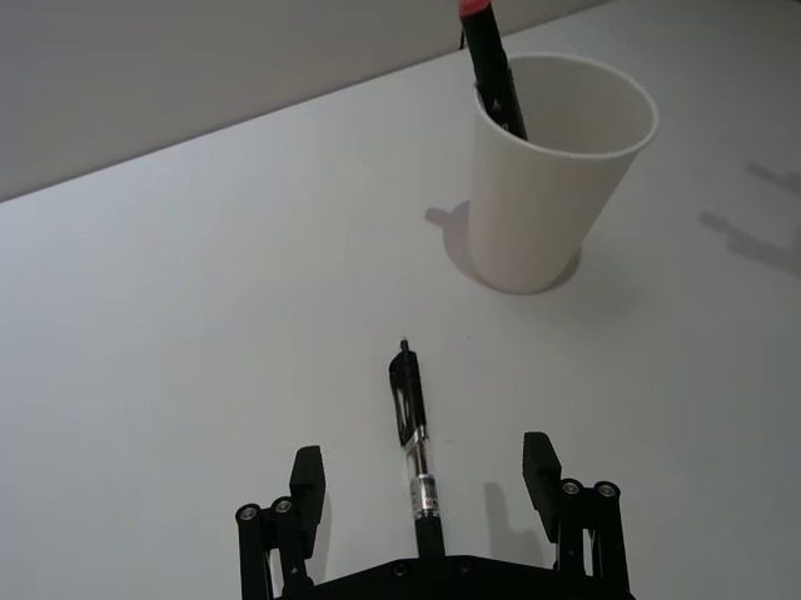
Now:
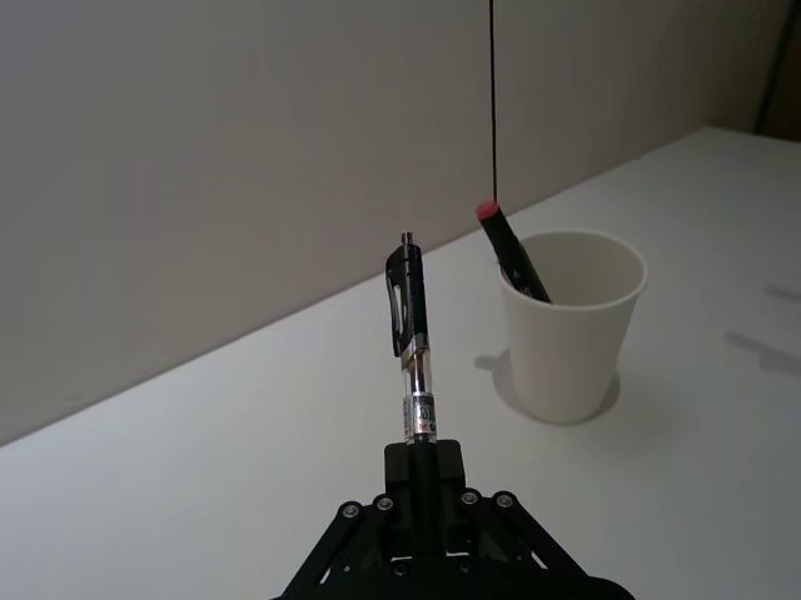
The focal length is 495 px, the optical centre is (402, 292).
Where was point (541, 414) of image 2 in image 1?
[493, 280]
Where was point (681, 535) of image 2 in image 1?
[623, 418]
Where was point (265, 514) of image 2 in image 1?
[161, 370]
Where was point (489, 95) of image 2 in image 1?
out of view
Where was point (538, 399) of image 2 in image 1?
[494, 263]
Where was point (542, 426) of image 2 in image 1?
[492, 294]
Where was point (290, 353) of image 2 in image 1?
[202, 182]
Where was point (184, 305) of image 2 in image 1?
[55, 104]
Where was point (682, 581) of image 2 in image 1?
[617, 464]
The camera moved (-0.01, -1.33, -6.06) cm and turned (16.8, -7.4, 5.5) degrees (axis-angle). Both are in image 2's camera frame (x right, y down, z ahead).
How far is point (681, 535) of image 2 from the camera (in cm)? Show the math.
In image 1: (623, 418)
Lens distortion: small
Without the rotation = (623, 418) rotated by (-16.8, 7.4, -5.5) degrees = (763, 577)
Shift in x = 763 − 681 = 82 px
Pixels from centre = 763 − 402 = 361 px
Depth = (focal length × move right − pixels from centre × move ahead) ÷ shift = (495 × (-0.01) − 361 × (-6.06)) ÷ 82 = (-4.95 − (-2187.66)) ÷ 82 = 2182.71 ÷ 82 = 26.6 cm
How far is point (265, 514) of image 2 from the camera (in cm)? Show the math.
In image 1: (161, 370)
Lens distortion: small
Without the rotation = (161, 370) rotated by (-16.8, 7.4, -5.5) degrees = (232, 544)
Shift in x = 232 − 265 = -33 px
Pixels from centre = 232 − 402 = -170 px
Depth = (focal length × move right − pixels from centre × move ahead) ÷ shift = (495 × (-0.01) − (-170) × (-6.06)) ÷ (-33) = (-4.95 − 1030.2) ÷ (-33) = -1035.15 ÷ (-33) = 31.4 cm
